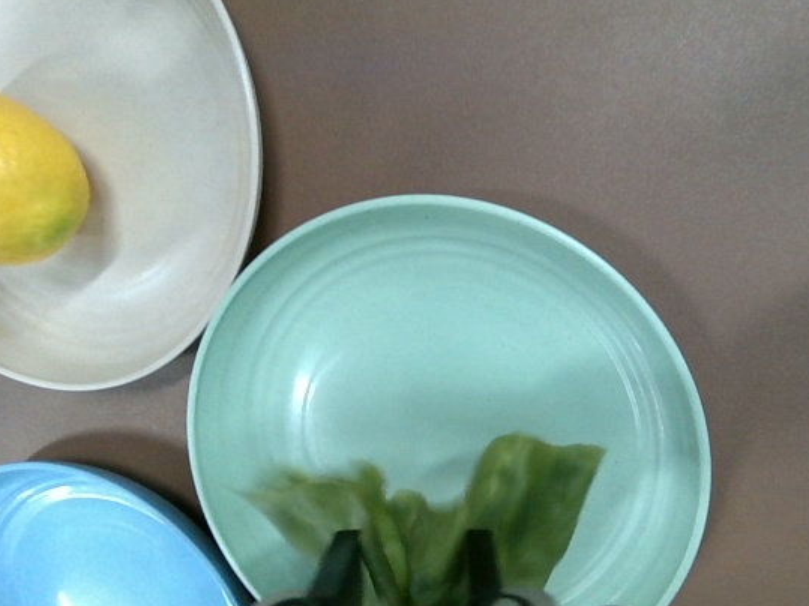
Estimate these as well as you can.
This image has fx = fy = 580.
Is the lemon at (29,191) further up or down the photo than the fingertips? Up
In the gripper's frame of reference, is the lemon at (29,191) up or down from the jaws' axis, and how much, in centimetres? Up by 11.2 centimetres
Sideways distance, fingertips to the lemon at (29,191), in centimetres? Left by 14.9 centimetres
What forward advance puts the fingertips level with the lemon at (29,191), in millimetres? Roughly 70 millimetres
